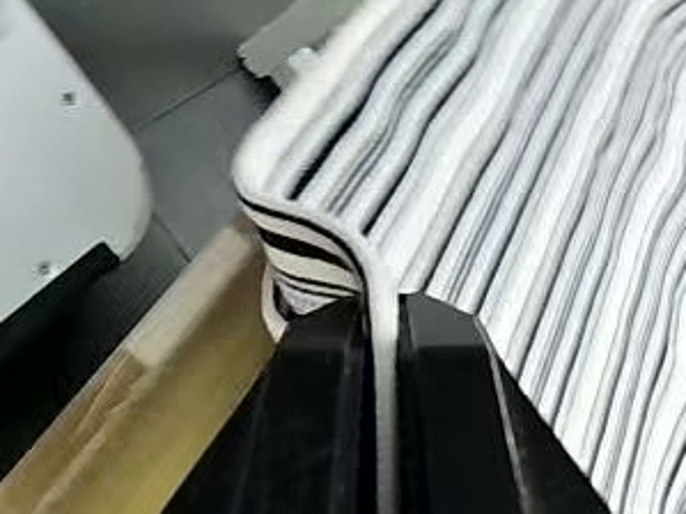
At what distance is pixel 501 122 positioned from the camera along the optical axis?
0.157 m

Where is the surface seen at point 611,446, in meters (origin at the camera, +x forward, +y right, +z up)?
(0.160, 0.064, -0.045)

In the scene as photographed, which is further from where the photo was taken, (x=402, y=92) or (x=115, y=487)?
(x=402, y=92)

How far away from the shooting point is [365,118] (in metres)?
0.128

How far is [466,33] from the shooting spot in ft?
0.500

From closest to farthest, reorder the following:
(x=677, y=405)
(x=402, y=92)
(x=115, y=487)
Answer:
(x=115, y=487) < (x=402, y=92) < (x=677, y=405)

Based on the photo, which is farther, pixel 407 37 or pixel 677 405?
pixel 677 405

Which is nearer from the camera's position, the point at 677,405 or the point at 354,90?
the point at 354,90

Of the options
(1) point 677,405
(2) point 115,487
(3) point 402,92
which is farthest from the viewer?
(1) point 677,405

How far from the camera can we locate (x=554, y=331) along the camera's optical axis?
0.157 metres

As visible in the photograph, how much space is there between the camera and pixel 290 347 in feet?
0.265

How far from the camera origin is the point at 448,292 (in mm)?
135

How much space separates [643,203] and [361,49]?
4.27 inches

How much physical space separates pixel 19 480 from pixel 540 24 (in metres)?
0.150

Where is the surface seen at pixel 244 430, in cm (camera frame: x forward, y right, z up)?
(7.0, -1.0, -1.7)

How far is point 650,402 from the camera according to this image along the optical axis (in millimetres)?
175

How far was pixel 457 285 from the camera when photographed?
0.138 meters

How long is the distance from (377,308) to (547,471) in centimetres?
3.3

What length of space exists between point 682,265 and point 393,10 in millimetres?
124

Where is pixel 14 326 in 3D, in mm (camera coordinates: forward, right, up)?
(580, -261, -56)

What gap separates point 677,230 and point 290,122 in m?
0.143

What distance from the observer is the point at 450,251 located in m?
0.138

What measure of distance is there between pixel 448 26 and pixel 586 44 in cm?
6.0
